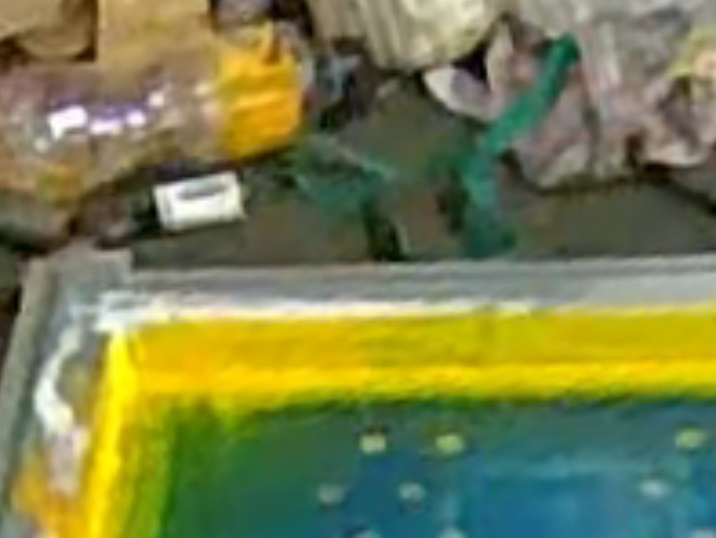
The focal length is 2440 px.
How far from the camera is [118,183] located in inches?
41.62

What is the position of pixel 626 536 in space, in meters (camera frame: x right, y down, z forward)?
(0.092, 0.092, 0.859)

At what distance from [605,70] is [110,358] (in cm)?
27.7

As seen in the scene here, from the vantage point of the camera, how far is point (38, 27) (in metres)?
1.120

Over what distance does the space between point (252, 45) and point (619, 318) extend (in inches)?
9.01

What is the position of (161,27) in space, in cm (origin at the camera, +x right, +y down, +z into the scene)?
(-8.9, -10.9, 109.9)

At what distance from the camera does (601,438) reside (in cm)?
91.8

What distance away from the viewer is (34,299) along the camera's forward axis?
37.68 inches

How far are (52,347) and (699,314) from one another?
244 mm

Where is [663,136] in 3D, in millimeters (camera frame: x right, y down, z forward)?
(132, -58, 1072)

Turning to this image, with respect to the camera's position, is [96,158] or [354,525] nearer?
[354,525]

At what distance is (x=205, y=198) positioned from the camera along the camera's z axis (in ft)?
3.450

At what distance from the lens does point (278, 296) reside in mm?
950

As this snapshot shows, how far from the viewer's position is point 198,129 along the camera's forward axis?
3.506 ft

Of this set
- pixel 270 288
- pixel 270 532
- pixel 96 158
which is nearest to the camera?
pixel 270 532

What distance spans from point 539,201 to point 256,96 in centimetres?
13.2

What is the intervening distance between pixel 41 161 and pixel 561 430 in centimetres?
26.7

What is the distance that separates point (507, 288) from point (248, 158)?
16.9 cm

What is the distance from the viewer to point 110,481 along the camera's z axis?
0.875 meters

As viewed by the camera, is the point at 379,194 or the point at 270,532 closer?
the point at 270,532

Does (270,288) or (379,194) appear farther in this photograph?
(379,194)

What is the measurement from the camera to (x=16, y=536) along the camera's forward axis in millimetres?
821

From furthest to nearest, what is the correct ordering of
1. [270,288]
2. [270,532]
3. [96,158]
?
[96,158] > [270,288] > [270,532]
